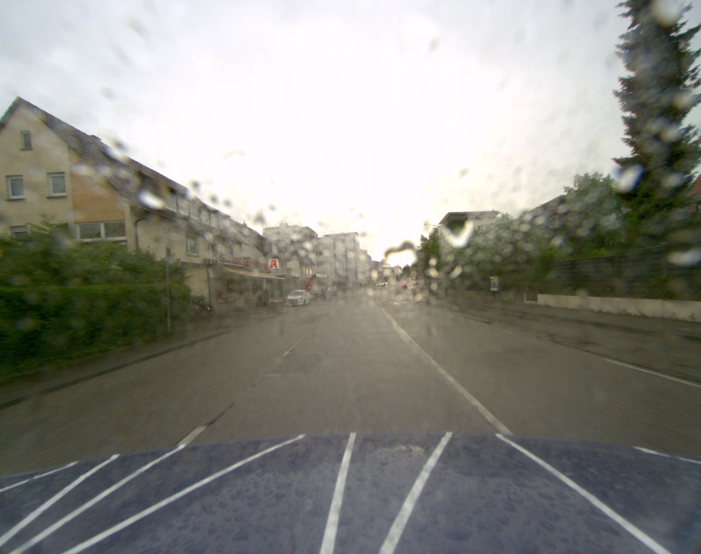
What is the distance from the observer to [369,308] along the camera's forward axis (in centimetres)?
2144

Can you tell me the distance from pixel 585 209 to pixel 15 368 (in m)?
41.7

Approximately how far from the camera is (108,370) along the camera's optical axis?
611cm

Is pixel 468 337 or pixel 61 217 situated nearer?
pixel 468 337

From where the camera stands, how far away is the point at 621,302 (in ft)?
35.0

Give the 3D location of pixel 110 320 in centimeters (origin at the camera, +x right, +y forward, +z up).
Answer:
(-619, 738, -114)

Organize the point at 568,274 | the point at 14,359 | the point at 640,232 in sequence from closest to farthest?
the point at 14,359
the point at 640,232
the point at 568,274

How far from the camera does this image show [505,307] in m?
16.9

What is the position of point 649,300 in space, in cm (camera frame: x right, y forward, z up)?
(1040, 974, -84)

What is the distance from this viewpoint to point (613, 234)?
2823cm

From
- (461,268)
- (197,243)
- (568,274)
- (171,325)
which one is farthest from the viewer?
(461,268)

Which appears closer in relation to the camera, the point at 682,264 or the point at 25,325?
the point at 25,325

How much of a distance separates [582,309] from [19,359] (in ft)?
60.0

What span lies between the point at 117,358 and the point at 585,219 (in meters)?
39.4

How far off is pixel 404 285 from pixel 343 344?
66.1 m

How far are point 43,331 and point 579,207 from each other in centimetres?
4202

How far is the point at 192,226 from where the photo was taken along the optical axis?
19.5 metres

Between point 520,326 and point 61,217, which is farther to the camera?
point 61,217

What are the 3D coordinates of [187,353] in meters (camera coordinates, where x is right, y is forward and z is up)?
(-4.57, 7.92, -2.16)

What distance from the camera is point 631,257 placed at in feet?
36.8

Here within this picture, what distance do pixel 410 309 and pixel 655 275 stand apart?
12093 mm

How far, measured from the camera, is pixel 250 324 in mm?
13890

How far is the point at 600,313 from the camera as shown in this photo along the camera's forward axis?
38.2 ft
